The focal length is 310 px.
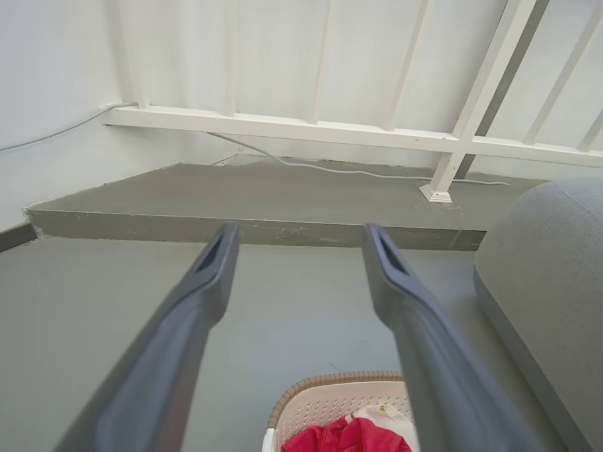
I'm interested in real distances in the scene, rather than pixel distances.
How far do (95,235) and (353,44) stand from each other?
30.41 inches

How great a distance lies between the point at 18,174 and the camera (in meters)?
0.539

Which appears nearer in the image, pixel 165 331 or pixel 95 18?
pixel 165 331

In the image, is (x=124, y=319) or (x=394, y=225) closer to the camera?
(x=124, y=319)

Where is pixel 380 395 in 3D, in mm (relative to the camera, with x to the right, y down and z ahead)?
(102, 219, 402)

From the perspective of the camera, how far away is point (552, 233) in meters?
0.458

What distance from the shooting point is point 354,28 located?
749mm

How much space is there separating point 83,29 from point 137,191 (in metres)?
0.332

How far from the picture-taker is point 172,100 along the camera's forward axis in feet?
2.328

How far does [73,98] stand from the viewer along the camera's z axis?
1.798ft

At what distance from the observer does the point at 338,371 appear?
0.511 meters

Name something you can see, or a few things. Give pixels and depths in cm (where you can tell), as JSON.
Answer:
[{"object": "pale cable", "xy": [340, 171]}, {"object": "white railing", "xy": [327, 132], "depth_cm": 69.6}]

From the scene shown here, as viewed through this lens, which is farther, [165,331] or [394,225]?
[394,225]

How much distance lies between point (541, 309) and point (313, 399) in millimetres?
361

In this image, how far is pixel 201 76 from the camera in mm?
751

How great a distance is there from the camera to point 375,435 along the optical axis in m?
0.387

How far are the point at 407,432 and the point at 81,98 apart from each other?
0.787m

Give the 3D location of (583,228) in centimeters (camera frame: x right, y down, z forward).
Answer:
(39.1, 0.3, 42.5)
